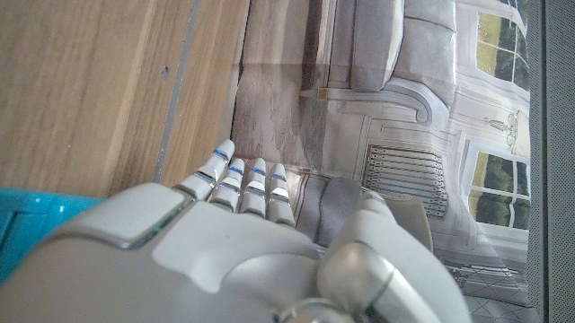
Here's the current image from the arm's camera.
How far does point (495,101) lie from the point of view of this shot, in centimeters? 51.4
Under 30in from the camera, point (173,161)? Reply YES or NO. YES.
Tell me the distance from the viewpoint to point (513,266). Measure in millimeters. 521
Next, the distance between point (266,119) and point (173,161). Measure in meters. 0.279
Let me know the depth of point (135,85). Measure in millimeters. 178
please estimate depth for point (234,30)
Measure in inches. 19.2
